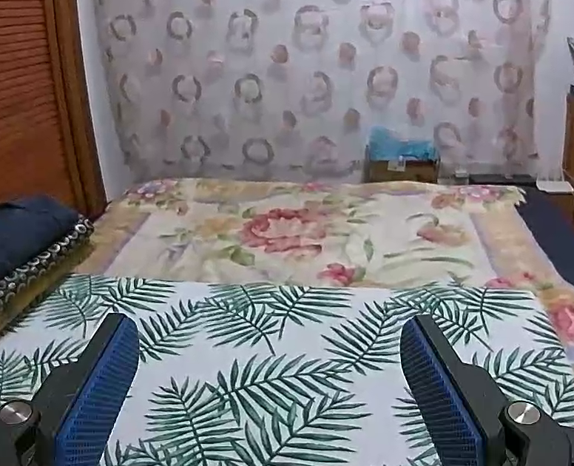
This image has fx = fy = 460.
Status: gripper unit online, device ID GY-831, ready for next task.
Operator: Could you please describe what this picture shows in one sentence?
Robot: A gripper's two fingers are held over a white cloth printed with palm leaves, which lies on a floral-patterned surface in front of a pale curtain with rows of ring shapes.
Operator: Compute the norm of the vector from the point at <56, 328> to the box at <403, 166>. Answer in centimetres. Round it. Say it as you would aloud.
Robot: one hundred sixty-seven centimetres
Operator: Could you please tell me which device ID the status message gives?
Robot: The device ID is GY-831.
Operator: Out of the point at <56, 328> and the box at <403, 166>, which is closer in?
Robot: the point at <56, 328>
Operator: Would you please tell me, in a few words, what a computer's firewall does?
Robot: Filters network traffic
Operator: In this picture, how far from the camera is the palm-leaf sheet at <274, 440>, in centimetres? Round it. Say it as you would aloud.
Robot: thirty-two centimetres
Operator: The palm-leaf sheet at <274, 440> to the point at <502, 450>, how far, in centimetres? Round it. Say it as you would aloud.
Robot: twenty-eight centimetres
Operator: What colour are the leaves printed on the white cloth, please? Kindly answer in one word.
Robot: Green
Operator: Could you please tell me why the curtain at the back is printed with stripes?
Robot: The curtain isn't striped; it has rows of rings and rounded shapes on it.
